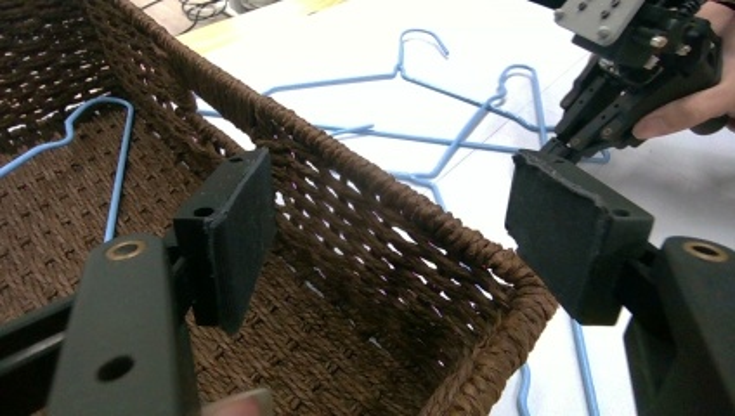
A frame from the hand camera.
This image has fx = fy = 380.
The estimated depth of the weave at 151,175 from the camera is 28.7 cm.
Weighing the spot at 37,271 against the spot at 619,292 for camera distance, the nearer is the spot at 619,292.
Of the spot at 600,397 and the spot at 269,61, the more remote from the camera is the spot at 269,61.
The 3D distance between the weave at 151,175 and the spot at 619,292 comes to 30.6 cm.
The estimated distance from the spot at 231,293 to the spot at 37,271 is 22.9 cm.
